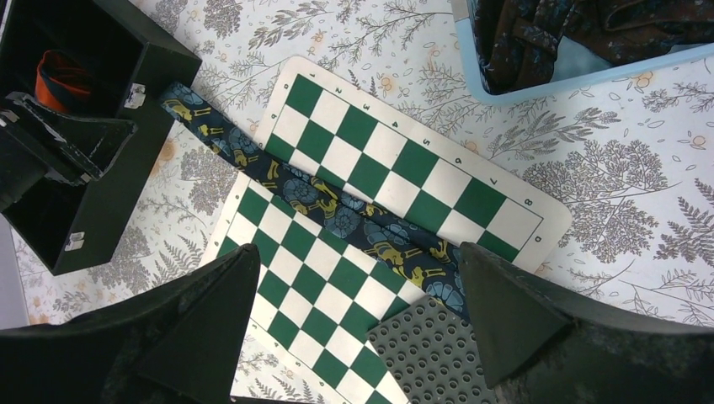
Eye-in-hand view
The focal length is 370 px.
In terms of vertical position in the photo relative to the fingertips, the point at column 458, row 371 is further down.
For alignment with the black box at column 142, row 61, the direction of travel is left.
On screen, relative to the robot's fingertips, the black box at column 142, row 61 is higher.
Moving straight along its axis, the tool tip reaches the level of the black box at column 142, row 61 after 11.5 inches.
